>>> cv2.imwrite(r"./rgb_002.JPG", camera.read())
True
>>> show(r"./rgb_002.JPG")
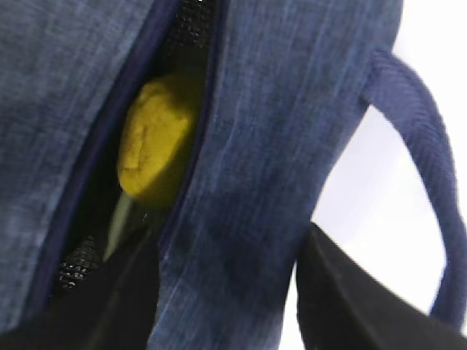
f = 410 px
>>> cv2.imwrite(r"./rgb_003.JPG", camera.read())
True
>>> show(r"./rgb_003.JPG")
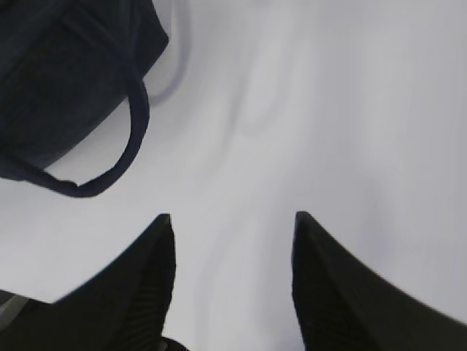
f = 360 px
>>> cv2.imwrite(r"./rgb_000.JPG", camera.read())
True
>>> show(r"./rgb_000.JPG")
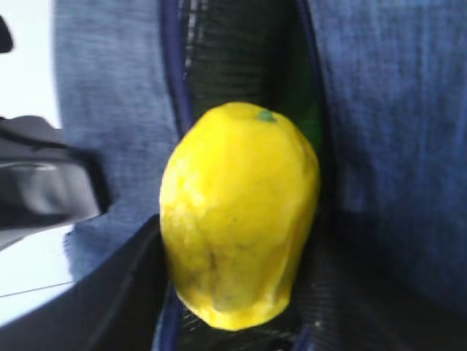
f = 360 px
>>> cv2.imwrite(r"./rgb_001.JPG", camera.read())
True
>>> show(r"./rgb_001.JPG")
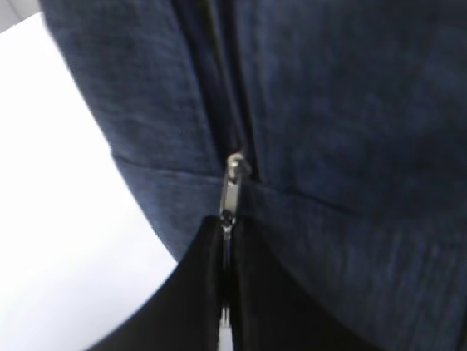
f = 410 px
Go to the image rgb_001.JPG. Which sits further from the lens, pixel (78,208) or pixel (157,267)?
Pixel (78,208)
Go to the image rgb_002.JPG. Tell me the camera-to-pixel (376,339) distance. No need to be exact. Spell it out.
Seven centimetres
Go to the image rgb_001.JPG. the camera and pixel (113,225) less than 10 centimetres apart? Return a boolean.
False
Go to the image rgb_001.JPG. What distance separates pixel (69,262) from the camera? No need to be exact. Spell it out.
Twenty-two centimetres
